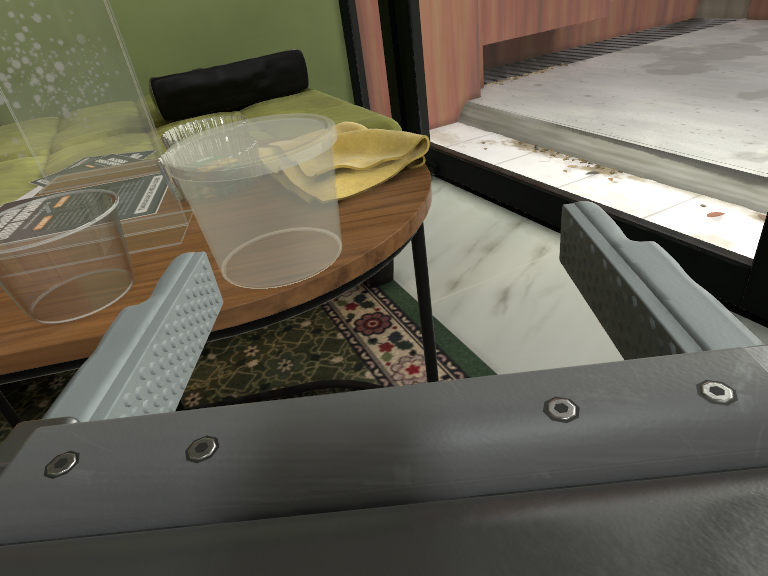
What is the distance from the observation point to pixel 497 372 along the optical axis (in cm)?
89.8

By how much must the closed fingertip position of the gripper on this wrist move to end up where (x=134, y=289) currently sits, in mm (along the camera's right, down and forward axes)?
(-185, 12, 215)

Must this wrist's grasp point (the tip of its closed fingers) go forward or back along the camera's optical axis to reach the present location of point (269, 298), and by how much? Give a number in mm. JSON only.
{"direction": "forward", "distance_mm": 184}

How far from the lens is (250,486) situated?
2.59 inches

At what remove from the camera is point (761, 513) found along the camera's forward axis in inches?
2.10

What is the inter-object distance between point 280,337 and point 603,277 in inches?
38.38

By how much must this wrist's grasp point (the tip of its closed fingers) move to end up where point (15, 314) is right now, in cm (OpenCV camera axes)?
(-26.7, 3.0, 20.7)

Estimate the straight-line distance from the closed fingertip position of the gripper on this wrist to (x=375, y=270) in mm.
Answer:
243

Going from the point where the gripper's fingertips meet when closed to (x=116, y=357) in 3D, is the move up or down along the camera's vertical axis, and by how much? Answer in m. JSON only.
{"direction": "down", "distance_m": 0.026}

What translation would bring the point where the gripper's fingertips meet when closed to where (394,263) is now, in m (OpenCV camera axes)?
(0.026, -0.050, 1.106)

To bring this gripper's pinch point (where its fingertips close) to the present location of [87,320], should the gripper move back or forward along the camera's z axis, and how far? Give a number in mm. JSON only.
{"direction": "forward", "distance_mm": 186}

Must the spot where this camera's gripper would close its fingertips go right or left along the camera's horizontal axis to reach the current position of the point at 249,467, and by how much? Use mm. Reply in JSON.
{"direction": "left", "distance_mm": 18}

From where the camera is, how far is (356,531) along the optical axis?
58 mm

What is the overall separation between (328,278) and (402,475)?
0.305 metres

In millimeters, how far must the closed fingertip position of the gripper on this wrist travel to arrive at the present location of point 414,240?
407

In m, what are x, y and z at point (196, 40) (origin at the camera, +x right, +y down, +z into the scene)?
(-0.644, -0.850, 1.753)

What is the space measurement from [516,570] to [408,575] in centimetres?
1.1

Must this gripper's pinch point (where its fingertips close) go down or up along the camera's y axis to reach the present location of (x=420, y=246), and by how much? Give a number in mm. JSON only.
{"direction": "up", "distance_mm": 36}

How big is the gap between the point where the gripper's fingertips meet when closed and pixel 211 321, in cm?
5.8

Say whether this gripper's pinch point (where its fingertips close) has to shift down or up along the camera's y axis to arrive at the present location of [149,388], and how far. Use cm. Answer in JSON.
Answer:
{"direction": "down", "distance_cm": 3.3}
